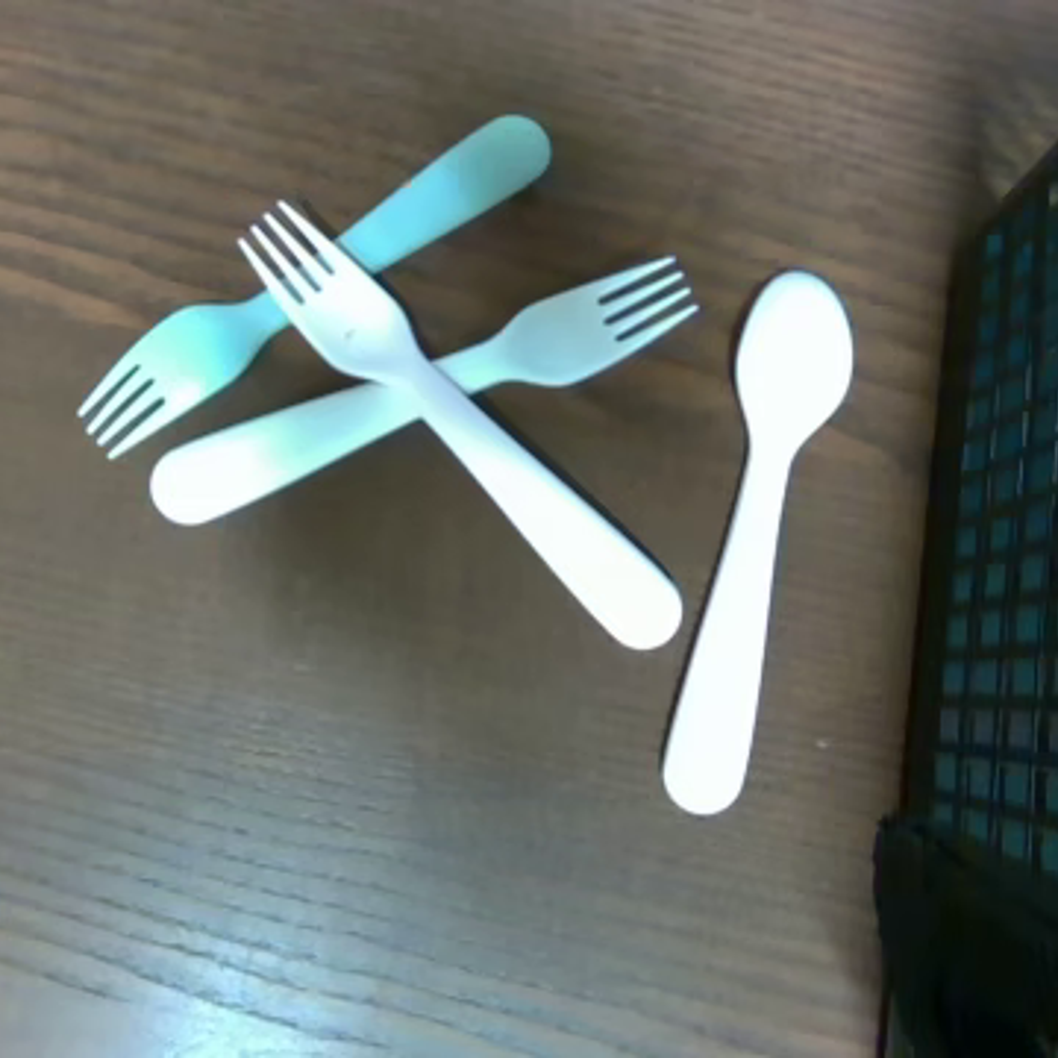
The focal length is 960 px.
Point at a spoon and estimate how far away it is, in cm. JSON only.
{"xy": [800, 342], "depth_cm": 28.0}
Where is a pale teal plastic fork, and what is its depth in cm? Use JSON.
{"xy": [198, 348], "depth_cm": 26.7}
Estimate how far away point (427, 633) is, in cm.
26.6
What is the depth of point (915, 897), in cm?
8.5
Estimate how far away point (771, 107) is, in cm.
29.5
